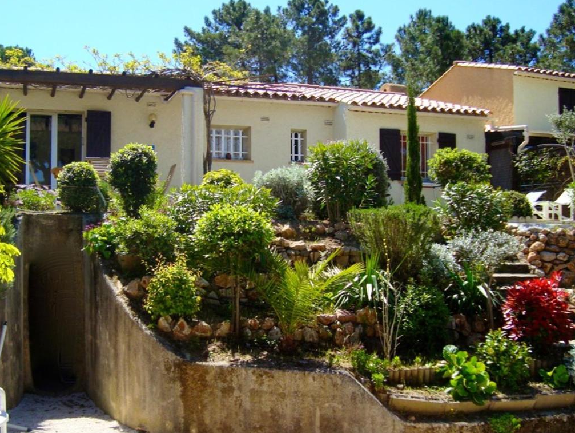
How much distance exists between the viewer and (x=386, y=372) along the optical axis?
8.66m

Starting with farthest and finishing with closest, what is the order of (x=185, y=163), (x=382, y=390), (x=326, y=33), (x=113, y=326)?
1. (x=326, y=33)
2. (x=185, y=163)
3. (x=113, y=326)
4. (x=382, y=390)

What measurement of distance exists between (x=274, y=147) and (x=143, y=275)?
7826 mm

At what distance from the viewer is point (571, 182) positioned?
19432mm

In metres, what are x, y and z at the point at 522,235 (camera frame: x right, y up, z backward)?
(4.36, -0.36, -12.81)

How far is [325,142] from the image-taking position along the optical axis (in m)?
17.9

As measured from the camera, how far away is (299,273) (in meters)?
9.08

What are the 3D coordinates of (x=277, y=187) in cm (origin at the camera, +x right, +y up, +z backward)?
(-19, 53, -1293)

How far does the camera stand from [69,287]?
13.3 m

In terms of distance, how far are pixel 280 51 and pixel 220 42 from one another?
3971 millimetres

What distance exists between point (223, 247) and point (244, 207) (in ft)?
2.64

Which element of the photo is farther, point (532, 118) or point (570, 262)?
point (532, 118)

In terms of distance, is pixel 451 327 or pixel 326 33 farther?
pixel 326 33

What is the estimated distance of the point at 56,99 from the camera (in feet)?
51.8

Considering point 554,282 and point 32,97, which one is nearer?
point 554,282

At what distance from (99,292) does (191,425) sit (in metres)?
3.18

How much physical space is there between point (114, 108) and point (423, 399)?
10734 mm

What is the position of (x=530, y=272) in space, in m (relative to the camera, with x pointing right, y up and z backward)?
(4.24, -0.97, -12.03)

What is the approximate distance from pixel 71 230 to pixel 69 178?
3.04 feet

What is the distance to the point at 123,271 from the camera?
10481 mm

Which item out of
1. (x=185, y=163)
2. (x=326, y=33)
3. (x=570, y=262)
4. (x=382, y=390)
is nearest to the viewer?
(x=382, y=390)

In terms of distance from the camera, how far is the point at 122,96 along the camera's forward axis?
16.1m

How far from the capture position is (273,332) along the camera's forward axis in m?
9.24
